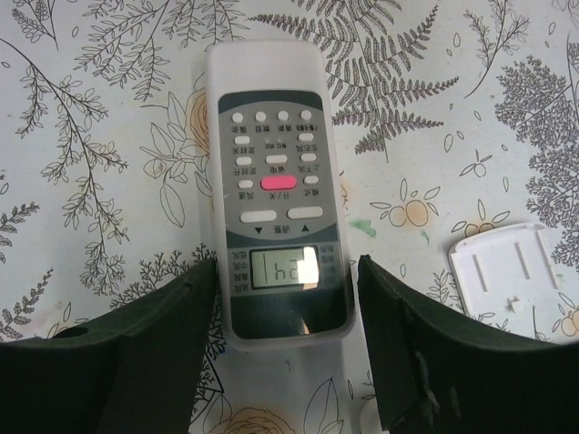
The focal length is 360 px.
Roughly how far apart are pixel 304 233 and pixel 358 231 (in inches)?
1.28

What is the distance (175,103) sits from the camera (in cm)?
16.6

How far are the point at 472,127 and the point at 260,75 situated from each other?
0.362 ft

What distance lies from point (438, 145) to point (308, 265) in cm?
9.3

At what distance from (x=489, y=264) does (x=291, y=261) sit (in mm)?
93

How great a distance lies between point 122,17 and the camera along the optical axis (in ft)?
0.563

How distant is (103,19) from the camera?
6.70 inches

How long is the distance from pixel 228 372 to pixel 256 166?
8.6cm

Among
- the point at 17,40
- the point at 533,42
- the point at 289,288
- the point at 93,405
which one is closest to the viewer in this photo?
the point at 93,405

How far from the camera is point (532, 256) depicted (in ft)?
0.554

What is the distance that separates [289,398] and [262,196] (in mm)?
85

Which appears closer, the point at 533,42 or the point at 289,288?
the point at 289,288

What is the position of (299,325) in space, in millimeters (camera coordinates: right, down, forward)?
(4, 42, 137)

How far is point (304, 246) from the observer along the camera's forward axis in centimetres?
14.3

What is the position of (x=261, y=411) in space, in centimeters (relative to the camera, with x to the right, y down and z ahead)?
(-1.1, 8.0, 14.5)

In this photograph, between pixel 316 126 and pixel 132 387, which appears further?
pixel 316 126

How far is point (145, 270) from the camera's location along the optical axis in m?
0.151

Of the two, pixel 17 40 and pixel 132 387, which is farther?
pixel 17 40

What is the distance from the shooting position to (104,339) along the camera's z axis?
6.7 centimetres

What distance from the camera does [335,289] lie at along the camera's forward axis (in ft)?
0.465

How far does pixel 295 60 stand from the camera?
0.161 metres

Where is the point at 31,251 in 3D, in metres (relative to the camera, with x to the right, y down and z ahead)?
(-0.107, 0.014, 0.147)

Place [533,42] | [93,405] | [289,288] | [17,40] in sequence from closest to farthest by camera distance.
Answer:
[93,405] < [289,288] < [17,40] < [533,42]
